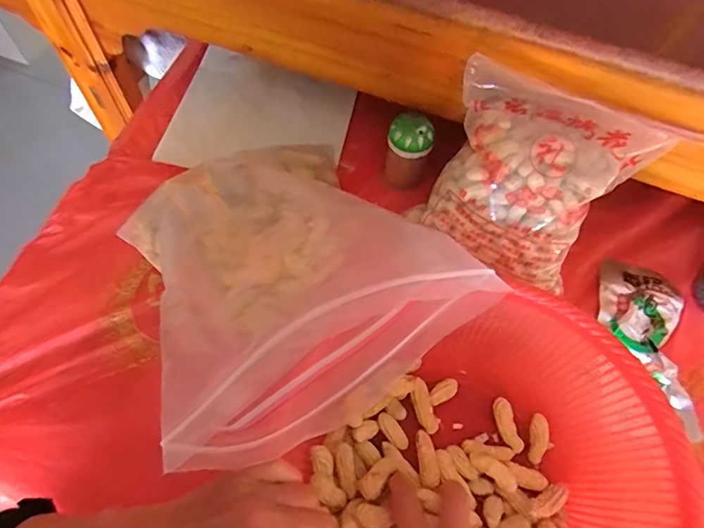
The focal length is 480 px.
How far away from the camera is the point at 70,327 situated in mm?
447

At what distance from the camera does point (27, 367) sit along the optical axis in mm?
431

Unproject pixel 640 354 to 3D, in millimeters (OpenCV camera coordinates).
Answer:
(274, 86, 452)

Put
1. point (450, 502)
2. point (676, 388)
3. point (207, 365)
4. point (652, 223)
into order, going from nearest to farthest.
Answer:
point (207, 365) → point (450, 502) → point (676, 388) → point (652, 223)

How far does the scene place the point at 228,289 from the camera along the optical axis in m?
0.42

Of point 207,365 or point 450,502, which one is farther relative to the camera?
point 450,502

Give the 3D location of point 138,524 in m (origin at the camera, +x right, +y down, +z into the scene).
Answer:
(-0.125, 0.153, 0.279)

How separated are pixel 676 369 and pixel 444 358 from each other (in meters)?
0.22

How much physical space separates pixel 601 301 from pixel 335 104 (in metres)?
0.38

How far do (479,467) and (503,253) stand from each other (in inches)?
7.28

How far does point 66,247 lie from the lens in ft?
1.59

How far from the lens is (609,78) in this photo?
0.36m

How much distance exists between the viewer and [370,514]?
13.51 inches

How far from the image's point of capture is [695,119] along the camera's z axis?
0.36 meters

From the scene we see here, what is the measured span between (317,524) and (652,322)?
378 mm

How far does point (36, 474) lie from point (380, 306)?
1.092 ft

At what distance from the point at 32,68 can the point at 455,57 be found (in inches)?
76.99

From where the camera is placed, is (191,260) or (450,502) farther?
(191,260)

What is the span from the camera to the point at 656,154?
1.341 ft

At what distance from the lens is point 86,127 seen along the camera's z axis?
1404 millimetres

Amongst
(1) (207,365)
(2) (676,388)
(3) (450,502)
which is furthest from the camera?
(2) (676,388)

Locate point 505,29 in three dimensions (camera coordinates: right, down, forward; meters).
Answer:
(0.115, -0.177, 0.358)

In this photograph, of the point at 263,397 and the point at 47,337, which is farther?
the point at 47,337
